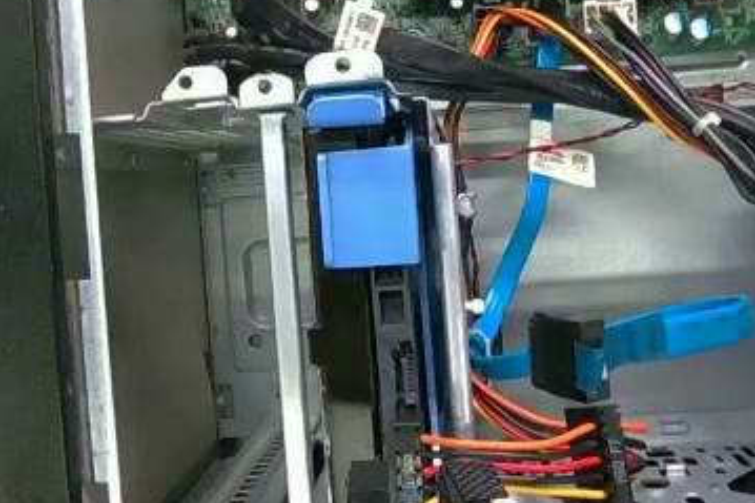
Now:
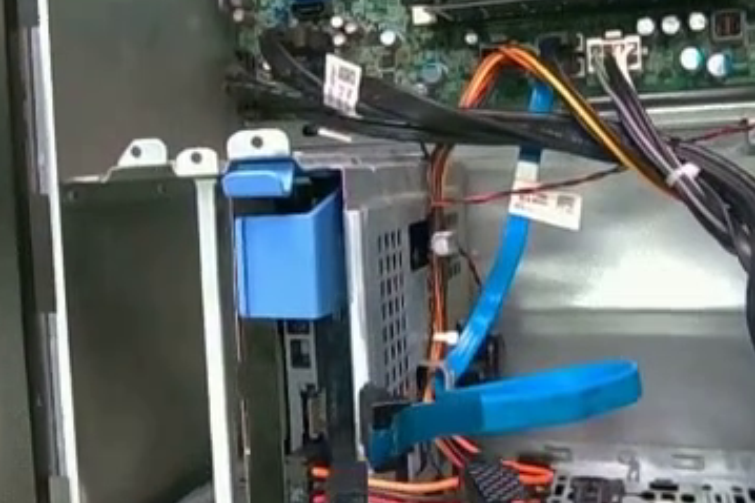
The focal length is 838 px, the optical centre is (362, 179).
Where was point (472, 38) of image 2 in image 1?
[457, 3]
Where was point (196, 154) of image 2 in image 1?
[265, 82]
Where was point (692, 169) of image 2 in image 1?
[715, 118]
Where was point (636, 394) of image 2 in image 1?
[751, 322]
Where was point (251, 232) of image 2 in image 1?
[336, 169]
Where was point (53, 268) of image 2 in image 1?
[86, 223]
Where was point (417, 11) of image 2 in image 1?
out of view
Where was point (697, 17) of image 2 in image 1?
out of view
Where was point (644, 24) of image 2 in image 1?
out of view
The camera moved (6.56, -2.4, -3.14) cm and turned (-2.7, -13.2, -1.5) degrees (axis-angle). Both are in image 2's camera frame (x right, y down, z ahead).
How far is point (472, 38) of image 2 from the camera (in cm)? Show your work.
In image 1: (457, 3)
Lens distortion: small
With the camera's turn undone = (457, 3) rotated by (2.7, 13.2, 1.5) degrees = (669, -45)
Shift in x = 669 − 472 = 197 px
Pixels from centre = 669 − 362 = 307 px
Depth = (focal length × move right − pixels from centre × move ahead) / shift = (838 × 6.56 − 307 × (-3.14)) / 197 = (5497.28 − (-963.98)) / 197 = 6461.26 / 197 = 32.8 cm
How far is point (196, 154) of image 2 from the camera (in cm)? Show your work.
In image 1: (265, 82)
Lens distortion: small
With the camera's turn undone = (265, 82) rotated by (2.7, 13.2, 1.5) degrees = (462, 42)
Shift in x = 462 − 196 = 266 px
Pixels from centre = 462 − 362 = 100 px
Depth = (focal length × move right − pixels from centre × move ahead) / shift = (838 × 6.56 − 100 × (-3.14)) / 266 = (5497.28 − (-314)) / 266 = 5811.28 / 266 = 21.8 cm
